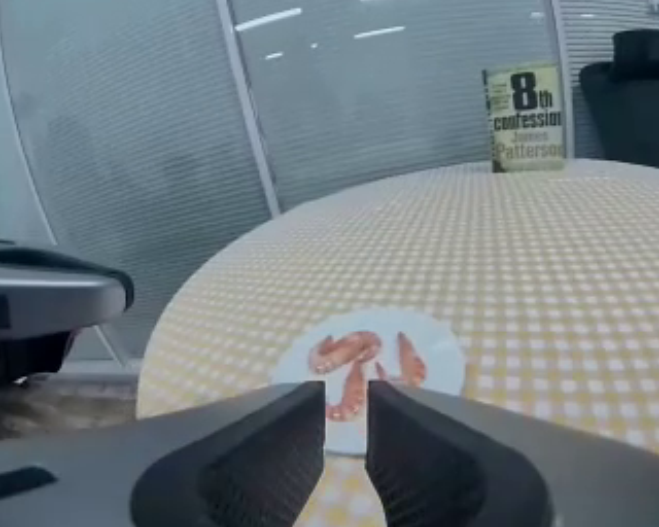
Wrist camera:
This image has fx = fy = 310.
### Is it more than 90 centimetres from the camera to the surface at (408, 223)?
No

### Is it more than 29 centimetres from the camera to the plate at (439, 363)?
No

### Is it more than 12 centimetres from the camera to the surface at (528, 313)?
Yes

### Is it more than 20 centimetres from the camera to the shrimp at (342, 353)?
Yes

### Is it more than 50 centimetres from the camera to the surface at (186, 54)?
Yes

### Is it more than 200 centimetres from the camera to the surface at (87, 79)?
No

